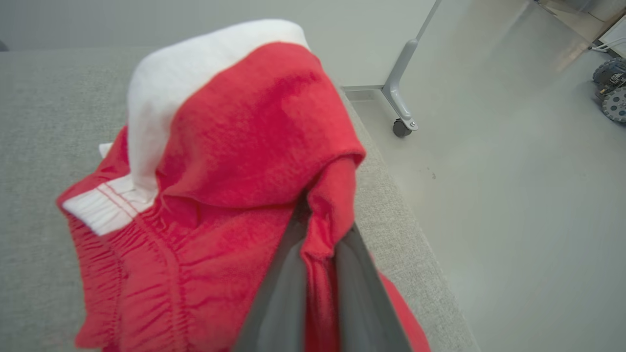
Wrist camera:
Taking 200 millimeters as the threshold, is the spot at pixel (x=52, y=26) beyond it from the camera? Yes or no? yes
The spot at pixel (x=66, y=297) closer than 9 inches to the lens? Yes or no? yes
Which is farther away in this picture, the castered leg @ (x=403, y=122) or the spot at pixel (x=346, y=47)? The castered leg @ (x=403, y=122), I'd say.
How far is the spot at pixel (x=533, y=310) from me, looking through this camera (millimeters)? Roughly 524 millimeters from the viewpoint.
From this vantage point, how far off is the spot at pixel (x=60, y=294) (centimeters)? Close to 11.7 centimeters.
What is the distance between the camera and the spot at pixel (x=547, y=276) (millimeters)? It's roughly 587 millimeters from the lens.
